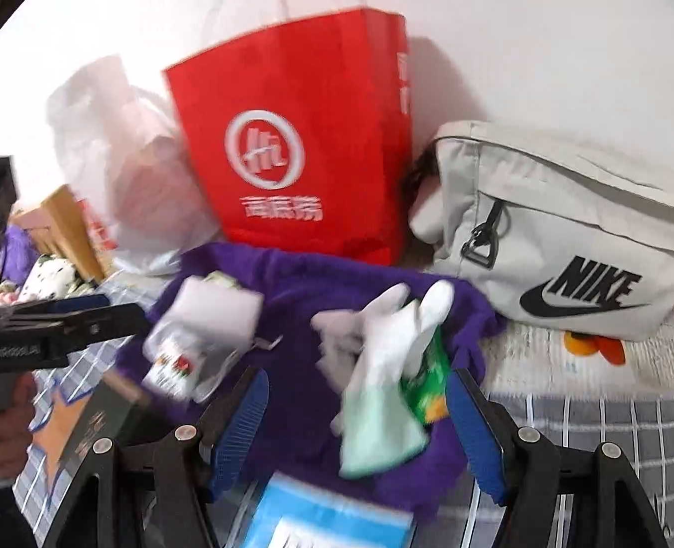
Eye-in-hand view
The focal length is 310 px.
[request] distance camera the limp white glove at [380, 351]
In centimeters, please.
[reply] 20.6 centimeters
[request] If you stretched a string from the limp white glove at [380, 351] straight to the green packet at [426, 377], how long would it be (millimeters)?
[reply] 50 millimeters
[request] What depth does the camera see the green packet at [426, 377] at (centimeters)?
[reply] 22.2 centimeters
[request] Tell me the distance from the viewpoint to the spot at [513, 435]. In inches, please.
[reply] 2.6 inches
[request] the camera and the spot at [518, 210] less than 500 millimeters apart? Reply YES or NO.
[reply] YES
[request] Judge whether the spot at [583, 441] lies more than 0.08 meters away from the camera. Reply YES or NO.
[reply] YES
